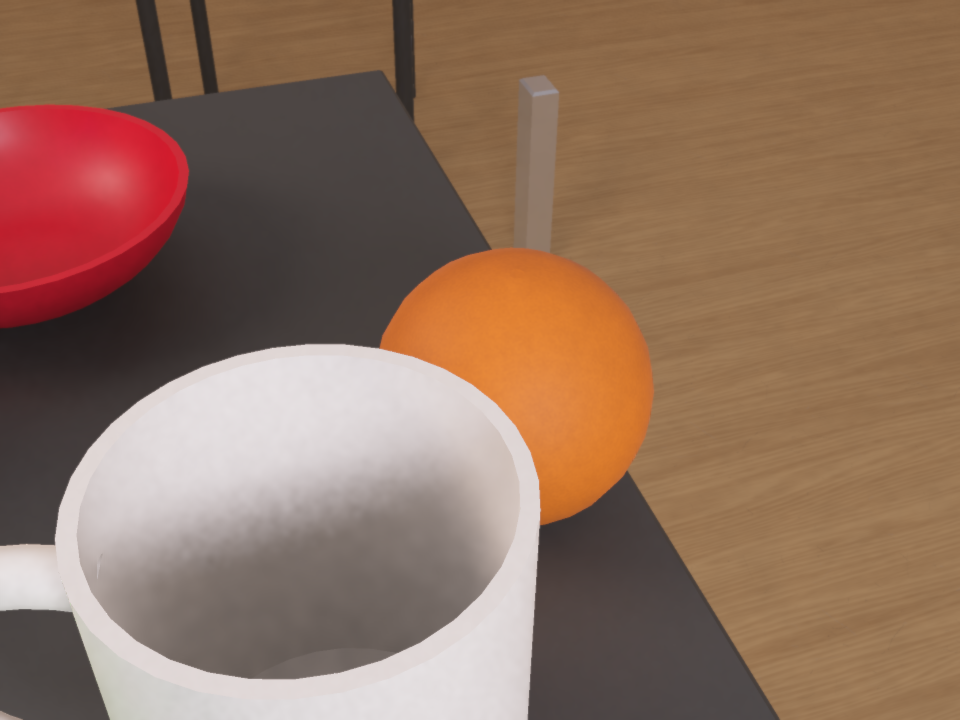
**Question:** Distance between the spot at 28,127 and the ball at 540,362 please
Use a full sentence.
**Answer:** Measured in 3D, the distance from the spot at 28,127 to the ball at 540,362 is 235 millimeters.

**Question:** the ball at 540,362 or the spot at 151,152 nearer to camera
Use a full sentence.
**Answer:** In the depth comparison of the ball at 540,362 and the spot at 151,152, the closer one is the ball at 540,362.

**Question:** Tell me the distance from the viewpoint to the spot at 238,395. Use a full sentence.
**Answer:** The z-distance from the camera to the spot at 238,395 is 200 millimeters.

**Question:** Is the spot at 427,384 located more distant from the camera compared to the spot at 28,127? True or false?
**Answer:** false

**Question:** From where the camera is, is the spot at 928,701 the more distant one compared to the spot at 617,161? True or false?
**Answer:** false

